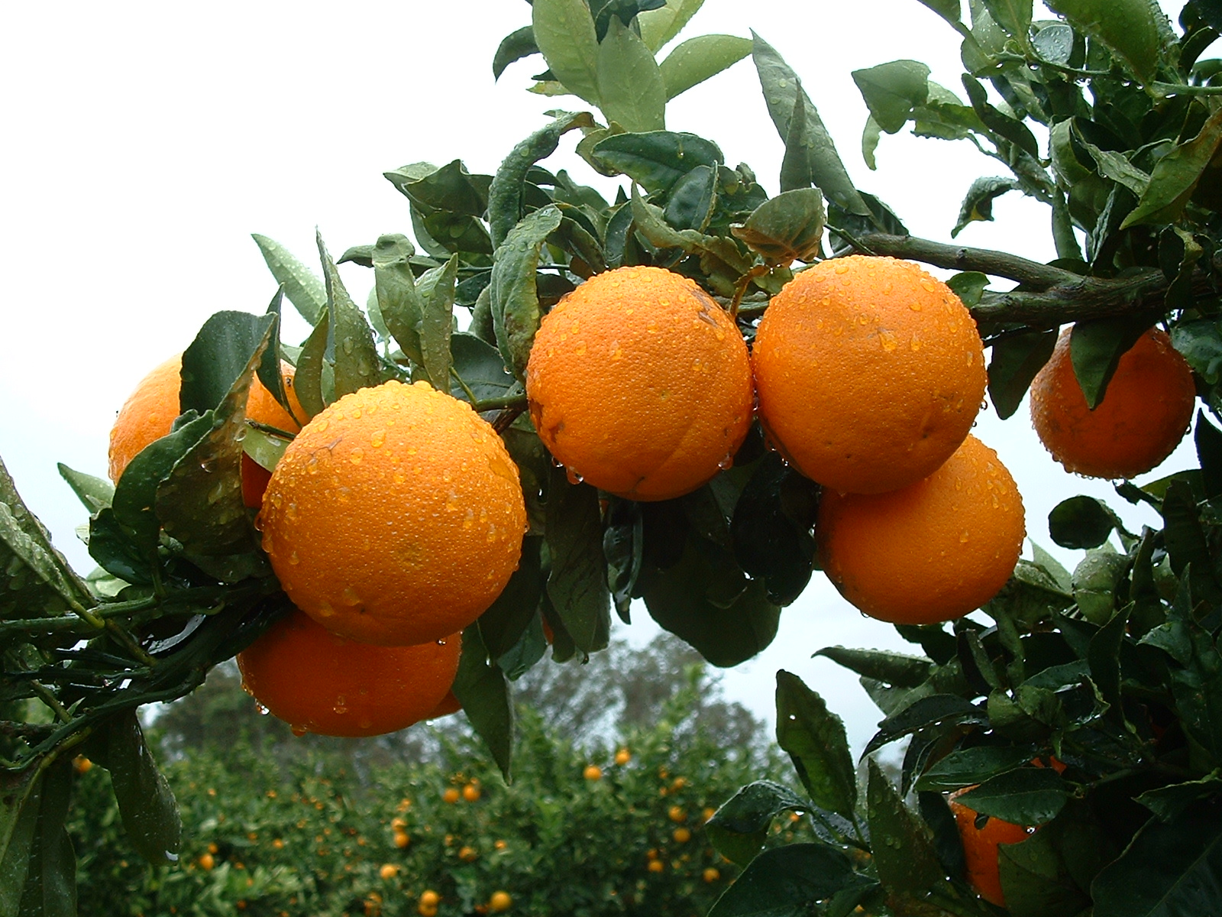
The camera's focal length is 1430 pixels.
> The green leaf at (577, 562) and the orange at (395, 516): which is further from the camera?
It's the green leaf.
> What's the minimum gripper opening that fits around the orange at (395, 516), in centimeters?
7.5 cm
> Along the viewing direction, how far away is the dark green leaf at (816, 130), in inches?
About 20.1 in.
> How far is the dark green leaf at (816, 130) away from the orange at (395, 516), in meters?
Close to 0.220 m.
